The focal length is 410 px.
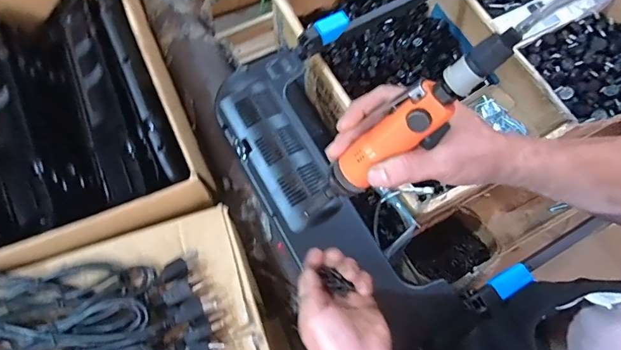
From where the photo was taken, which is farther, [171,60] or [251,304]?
[171,60]

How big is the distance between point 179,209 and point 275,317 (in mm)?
250

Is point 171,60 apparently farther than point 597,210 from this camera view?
Yes

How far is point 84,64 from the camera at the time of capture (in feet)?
2.47

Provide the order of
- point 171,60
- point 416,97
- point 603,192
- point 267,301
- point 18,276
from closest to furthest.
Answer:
point 416,97, point 603,192, point 18,276, point 267,301, point 171,60

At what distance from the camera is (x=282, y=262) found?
624 mm

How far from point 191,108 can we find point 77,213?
26.4 cm

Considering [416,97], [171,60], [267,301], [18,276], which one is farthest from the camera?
[171,60]

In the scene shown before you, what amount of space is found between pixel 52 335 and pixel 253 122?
38.0 cm

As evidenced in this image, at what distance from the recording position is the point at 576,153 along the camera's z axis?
37.3 cm

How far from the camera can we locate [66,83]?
32.21 inches

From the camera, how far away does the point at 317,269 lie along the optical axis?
1.649 feet

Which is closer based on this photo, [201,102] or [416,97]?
[416,97]

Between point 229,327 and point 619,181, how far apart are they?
1.525 ft

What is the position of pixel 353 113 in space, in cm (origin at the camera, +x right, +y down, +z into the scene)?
(3.9, -5.5, 37.4)

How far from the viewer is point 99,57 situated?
70.9 centimetres

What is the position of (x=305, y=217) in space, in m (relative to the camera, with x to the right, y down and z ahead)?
(-0.008, 0.061, 0.596)

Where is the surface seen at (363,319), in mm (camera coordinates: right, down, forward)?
(59, 164, 476)

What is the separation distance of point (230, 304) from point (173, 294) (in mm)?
76

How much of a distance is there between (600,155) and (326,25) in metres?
0.44

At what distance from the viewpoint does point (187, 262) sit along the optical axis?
56.7 centimetres

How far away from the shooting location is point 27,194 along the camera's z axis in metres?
0.69

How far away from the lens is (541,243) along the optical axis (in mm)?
946
